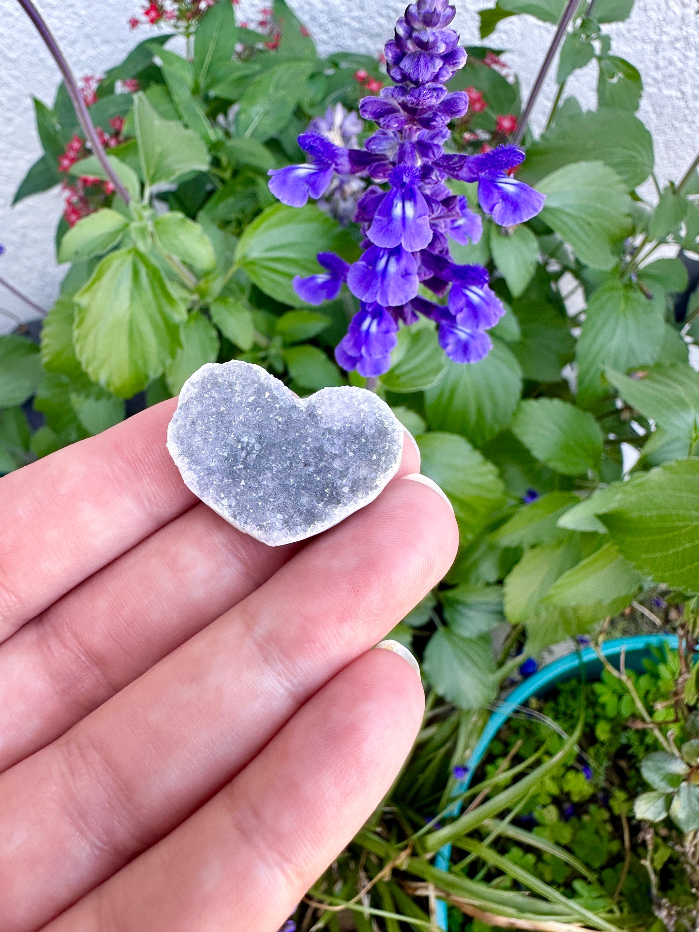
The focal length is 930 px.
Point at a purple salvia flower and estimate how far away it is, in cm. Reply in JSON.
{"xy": [368, 341], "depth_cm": 22.9}
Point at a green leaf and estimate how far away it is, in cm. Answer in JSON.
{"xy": [126, 323], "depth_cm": 25.5}
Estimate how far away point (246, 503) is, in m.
0.219
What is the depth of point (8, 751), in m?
0.226
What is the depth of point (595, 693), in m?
0.315
